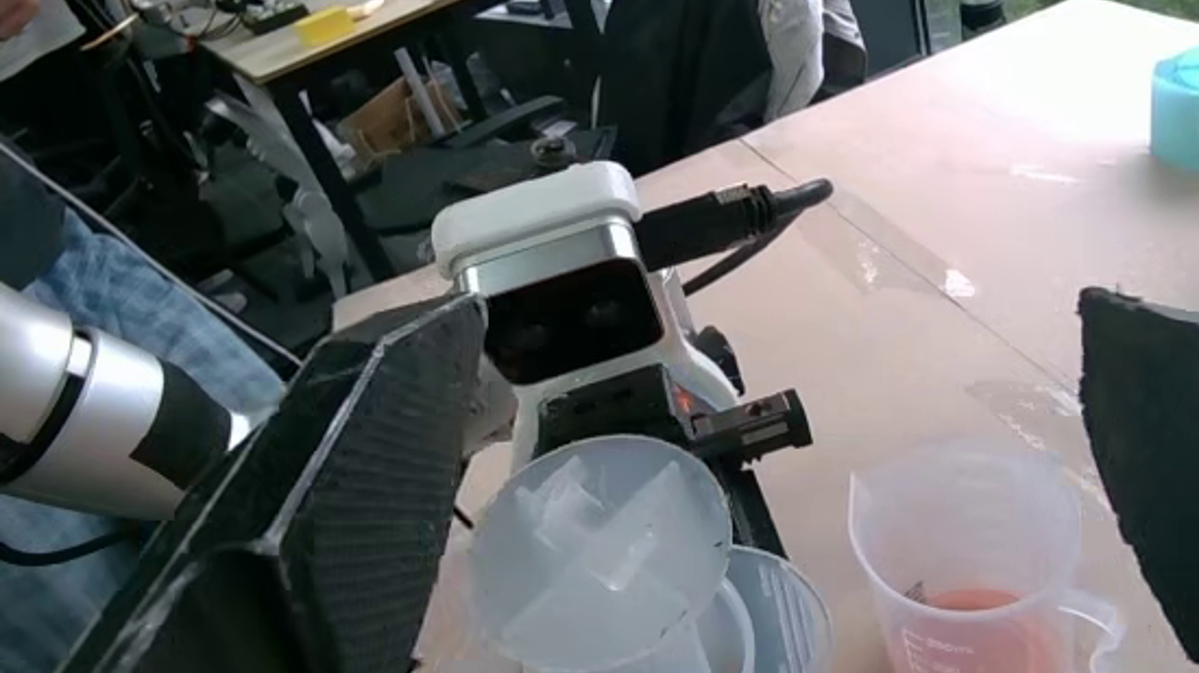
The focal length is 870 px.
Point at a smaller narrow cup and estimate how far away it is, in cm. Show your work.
Position in the image: (977, 621)
Opposite edges: (881, 626), (1077, 573)
Size in the image = √((1077 − 881)² + (626 − 573)²) = 203 px
True size ≈ 6.2 cm
Distance from the camera = focal length × true size ÷ size in the image = 870 × 6.2 ÷ 203 = 26.6 cm
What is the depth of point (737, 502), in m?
0.197
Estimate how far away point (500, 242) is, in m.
0.188
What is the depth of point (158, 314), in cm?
79.4
